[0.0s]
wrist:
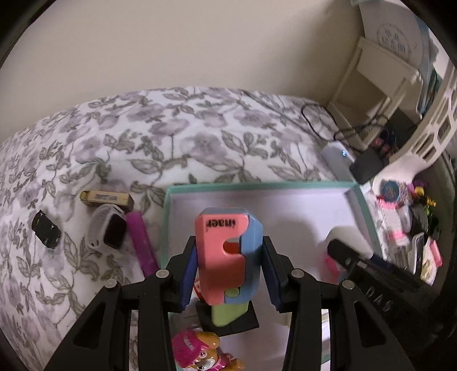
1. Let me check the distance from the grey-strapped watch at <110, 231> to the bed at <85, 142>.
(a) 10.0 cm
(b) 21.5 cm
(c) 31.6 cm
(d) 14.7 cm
b
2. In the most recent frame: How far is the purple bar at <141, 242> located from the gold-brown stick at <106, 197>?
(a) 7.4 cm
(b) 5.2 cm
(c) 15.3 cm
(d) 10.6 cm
a
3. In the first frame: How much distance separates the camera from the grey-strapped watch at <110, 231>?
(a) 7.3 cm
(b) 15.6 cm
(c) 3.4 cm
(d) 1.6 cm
b
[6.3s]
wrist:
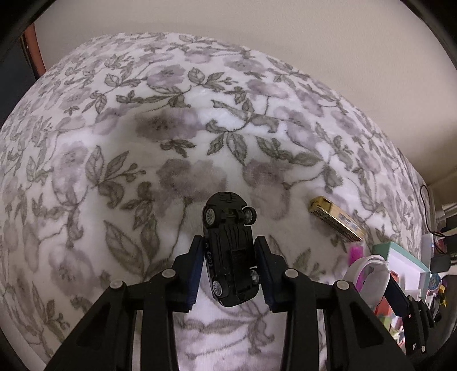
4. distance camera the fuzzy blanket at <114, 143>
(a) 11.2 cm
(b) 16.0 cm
b
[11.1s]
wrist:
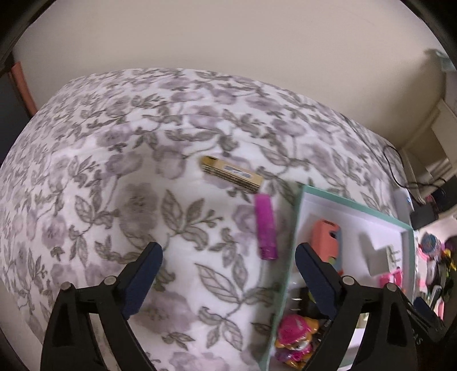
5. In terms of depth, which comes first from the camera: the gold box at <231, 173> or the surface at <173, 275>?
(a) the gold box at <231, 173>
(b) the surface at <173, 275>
b
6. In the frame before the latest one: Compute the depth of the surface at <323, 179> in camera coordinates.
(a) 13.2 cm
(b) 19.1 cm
b
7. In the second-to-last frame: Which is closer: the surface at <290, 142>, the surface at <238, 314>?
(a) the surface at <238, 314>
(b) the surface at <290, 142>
a
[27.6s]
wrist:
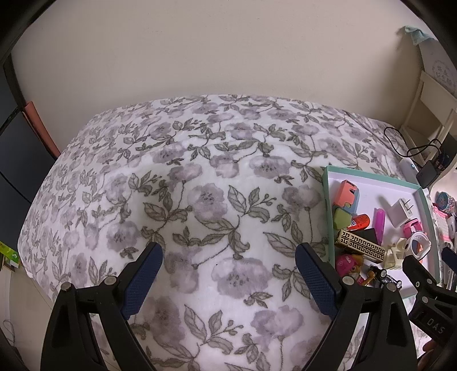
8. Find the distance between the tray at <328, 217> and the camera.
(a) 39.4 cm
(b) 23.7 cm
b
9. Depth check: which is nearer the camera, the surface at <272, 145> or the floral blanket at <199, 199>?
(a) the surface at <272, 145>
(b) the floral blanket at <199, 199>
b
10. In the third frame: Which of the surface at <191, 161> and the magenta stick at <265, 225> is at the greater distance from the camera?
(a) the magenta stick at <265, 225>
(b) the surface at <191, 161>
b
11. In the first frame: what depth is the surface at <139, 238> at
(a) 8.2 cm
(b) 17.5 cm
b
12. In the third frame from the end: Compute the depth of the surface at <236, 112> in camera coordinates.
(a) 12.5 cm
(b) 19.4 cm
b
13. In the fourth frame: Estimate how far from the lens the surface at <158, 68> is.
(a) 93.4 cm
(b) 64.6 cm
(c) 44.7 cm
c
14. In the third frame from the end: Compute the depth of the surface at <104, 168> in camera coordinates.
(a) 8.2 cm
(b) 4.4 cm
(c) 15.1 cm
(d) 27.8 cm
c
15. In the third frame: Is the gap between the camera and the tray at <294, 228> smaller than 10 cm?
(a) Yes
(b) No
b
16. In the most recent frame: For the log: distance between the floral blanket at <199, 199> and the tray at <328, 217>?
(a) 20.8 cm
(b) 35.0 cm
a
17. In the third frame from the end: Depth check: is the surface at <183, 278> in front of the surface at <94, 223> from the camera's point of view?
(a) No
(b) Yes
b
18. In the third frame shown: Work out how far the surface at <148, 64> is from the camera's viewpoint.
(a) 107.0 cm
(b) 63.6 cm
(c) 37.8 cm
c
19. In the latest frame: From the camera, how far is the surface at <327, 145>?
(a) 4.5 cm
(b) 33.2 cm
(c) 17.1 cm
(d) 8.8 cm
b
